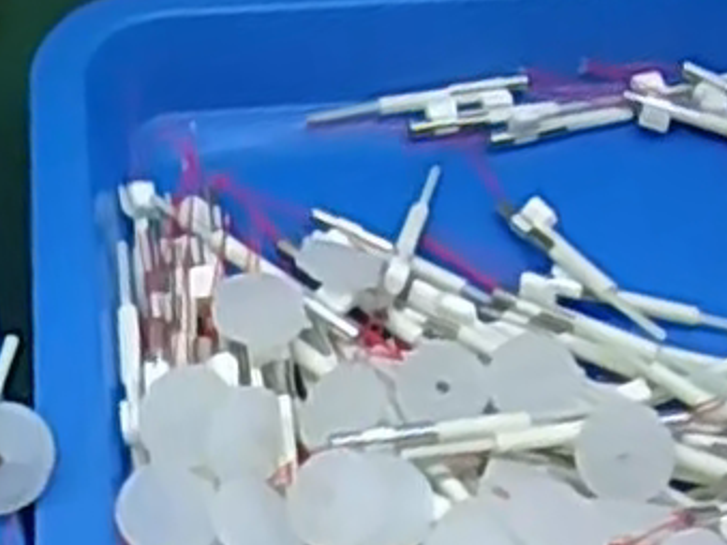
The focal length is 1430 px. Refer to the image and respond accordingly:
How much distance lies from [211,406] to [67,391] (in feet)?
0.102

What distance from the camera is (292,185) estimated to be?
0.379m

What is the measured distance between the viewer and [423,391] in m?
0.320

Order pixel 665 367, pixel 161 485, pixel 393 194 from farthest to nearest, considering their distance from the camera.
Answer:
pixel 393 194 → pixel 665 367 → pixel 161 485

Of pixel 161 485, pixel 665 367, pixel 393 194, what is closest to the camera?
pixel 161 485

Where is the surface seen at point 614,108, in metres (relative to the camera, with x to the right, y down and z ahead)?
(0.072, -0.047, 0.402)

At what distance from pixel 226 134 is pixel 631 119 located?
115 mm

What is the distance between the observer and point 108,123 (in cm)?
37.2

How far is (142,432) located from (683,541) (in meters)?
0.114

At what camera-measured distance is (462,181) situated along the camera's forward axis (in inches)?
15.33

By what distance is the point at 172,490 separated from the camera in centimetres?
29.8

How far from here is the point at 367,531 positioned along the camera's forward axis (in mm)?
296

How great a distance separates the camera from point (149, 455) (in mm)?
306

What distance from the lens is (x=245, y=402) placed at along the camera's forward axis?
304mm

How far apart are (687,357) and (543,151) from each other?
85 mm

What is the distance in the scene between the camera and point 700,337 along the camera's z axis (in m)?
0.352

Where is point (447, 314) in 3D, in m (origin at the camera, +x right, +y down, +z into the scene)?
(0.020, 0.010, 0.347)

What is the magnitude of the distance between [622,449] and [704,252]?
8.9 cm

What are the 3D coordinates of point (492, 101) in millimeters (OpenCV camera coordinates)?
(37, -49, 403)

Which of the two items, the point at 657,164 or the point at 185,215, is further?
the point at 657,164

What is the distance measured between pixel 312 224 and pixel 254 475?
0.281 feet

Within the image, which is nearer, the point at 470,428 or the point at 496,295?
the point at 470,428
